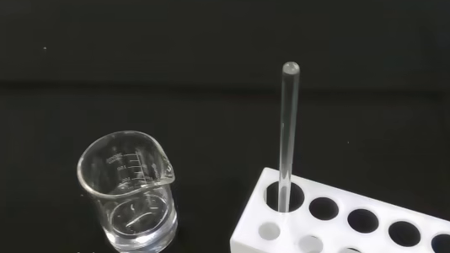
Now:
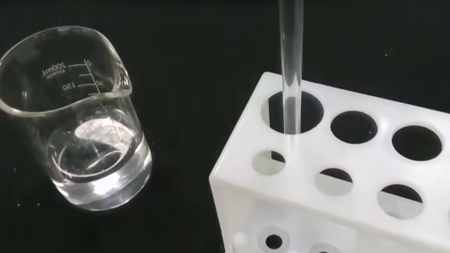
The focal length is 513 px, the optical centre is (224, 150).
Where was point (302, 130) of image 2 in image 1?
[289, 209]
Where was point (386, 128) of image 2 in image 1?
[344, 210]
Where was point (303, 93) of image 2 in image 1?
[292, 183]
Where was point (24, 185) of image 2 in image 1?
[82, 237]
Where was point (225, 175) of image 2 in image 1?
[241, 239]
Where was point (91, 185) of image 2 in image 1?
[138, 239]
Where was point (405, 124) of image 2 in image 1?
[356, 208]
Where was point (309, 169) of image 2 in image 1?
[295, 237]
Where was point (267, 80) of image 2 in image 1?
[267, 173]
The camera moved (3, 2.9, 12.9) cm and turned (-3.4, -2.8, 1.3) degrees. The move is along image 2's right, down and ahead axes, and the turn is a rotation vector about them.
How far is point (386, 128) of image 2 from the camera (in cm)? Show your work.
Same point in image 1: (344, 210)
Lens distortion: small
With the camera's turn undone = (344, 210) rotated by (3.4, 2.8, -1.3) degrees = (371, 177)
Shift in y = 177 − 128 = 49 px
Pixels from centre = 177 − 150 = 27 px
Depth = (focal length × move down − pixels from centre × move ahead) ÷ shift = (513 × 2.9 − 27 × 12.9) ÷ 49 = (1487.7 − 348.3) ÷ 49 = 1139.4 ÷ 49 = 23.3 cm
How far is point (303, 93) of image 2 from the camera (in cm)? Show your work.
Same point in image 1: (292, 183)
Lens distortion: small
With the camera's turn undone = (292, 183) rotated by (3.4, 2.8, -1.3) degrees = (318, 151)
Shift in y = 151 − 93 = 58 px
Pixels from centre = 151 − 150 = 1 px
Depth = (focal length × move down − pixels from centre × move ahead) ÷ shift = (513 × 2.9 − 1 × 12.9) ÷ 58 = (1487.7 − 12.9) ÷ 58 = 1474.8 ÷ 58 = 25.4 cm
